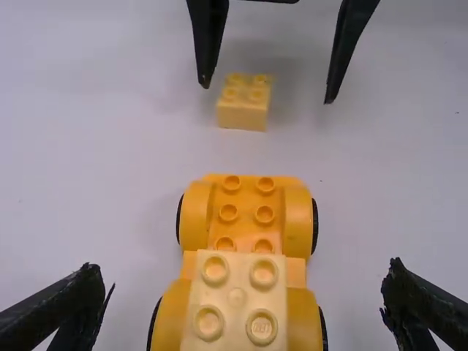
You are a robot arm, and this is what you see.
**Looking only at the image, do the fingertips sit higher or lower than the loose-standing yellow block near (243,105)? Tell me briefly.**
The fingertips are lower in the image.

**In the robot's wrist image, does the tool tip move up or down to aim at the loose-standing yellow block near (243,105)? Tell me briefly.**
Up from the camera's view.

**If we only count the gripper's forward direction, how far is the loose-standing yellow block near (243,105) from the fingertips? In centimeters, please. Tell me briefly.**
Approximately 11 centimetres.

